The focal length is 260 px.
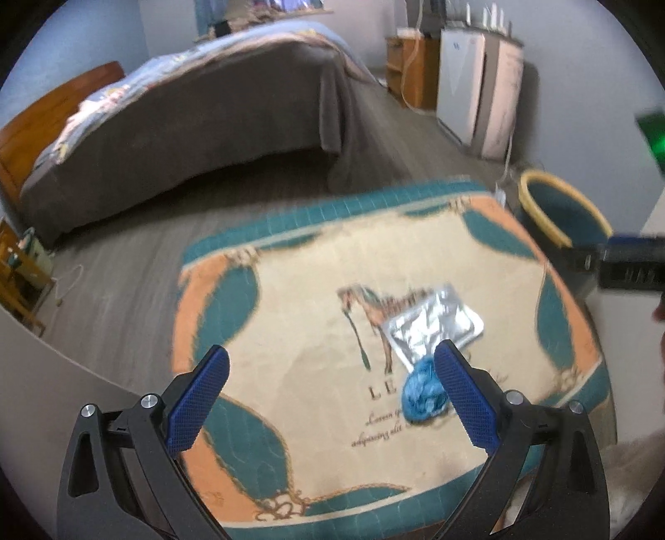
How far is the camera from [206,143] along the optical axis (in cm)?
65.3

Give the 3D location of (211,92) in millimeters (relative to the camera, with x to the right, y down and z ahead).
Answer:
(-350, -523, 538)

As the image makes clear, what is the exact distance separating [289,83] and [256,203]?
396 millimetres

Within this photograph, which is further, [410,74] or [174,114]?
[410,74]

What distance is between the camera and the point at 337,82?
1.747 feet

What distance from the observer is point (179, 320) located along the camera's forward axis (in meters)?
0.276

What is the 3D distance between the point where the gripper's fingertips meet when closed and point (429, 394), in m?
0.117

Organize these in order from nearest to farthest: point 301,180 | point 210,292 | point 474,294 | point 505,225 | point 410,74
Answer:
1. point 474,294
2. point 210,292
3. point 505,225
4. point 301,180
5. point 410,74

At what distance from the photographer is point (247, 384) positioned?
0.230m

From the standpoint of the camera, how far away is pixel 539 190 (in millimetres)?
387

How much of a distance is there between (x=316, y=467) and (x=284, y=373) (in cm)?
9.9

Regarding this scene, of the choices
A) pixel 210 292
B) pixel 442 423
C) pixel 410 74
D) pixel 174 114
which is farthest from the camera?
pixel 410 74

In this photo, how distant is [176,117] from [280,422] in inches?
33.29

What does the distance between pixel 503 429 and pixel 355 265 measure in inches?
10.38

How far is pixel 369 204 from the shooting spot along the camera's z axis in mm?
358

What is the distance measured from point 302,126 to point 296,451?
72.4cm

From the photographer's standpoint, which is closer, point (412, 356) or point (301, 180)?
point (412, 356)

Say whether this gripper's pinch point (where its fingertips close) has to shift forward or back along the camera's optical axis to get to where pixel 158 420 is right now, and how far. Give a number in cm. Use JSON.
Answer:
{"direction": "back", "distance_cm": 7.5}

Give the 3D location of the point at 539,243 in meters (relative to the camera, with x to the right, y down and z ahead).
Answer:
(0.331, -0.049, 0.309)

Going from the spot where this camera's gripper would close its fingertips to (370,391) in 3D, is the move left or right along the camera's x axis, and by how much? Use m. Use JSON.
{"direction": "right", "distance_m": 0.035}

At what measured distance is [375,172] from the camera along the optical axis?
0.845 meters

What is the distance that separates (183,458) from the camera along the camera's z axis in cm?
17.5

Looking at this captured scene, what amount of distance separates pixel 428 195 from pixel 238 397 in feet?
1.210

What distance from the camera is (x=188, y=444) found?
61 millimetres

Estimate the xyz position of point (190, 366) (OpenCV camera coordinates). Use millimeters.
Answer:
(-157, 102, 239)

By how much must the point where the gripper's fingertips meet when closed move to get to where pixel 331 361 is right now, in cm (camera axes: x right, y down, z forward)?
(-0.1, 5.1, 11.2)

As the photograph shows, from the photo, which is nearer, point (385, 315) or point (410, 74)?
point (385, 315)
